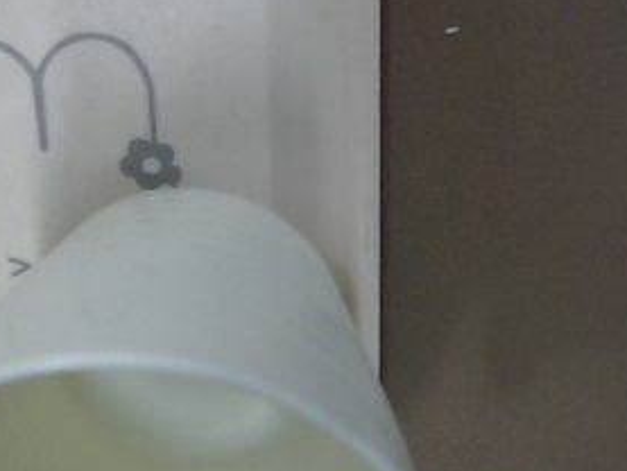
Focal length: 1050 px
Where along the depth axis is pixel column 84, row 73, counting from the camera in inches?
7.2 inches.
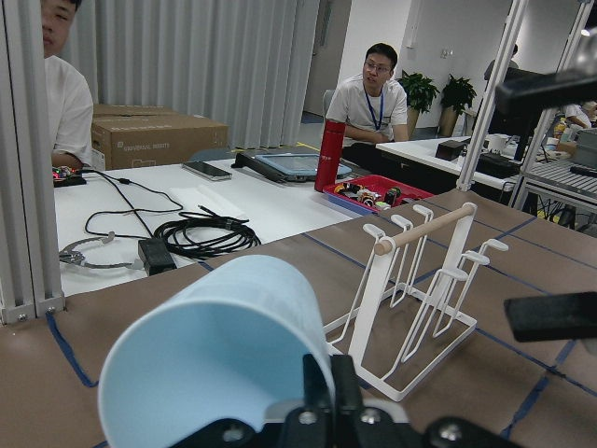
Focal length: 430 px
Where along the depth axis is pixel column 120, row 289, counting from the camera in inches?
23.6 inches.
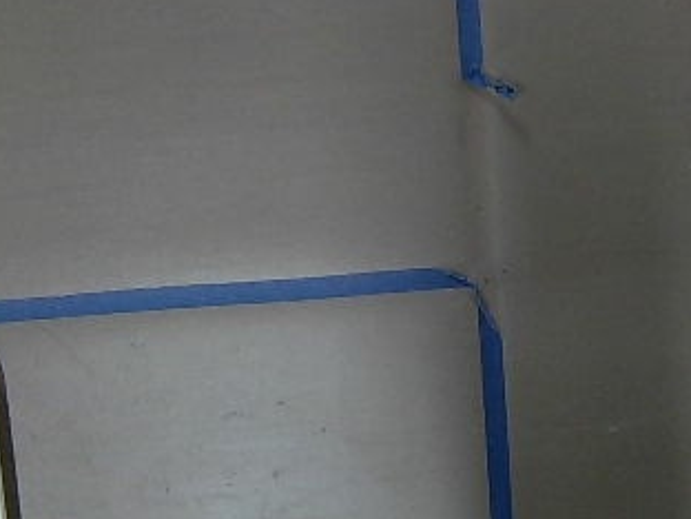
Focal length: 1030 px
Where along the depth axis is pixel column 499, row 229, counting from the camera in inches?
17.8 inches.
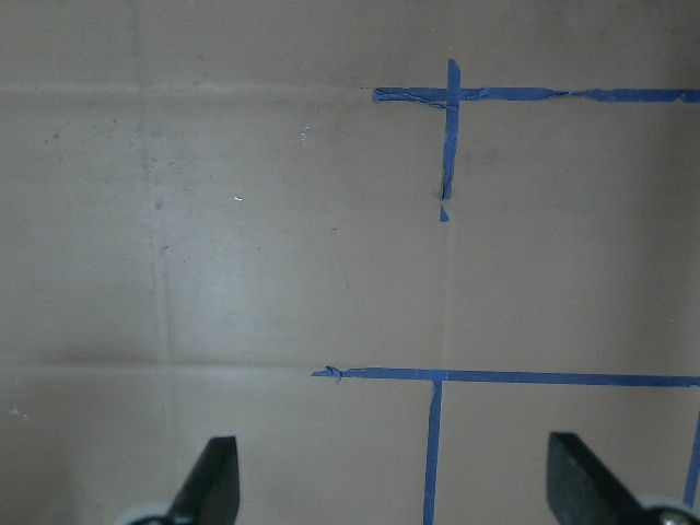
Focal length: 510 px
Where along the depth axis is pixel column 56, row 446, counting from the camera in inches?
19.2 inches.
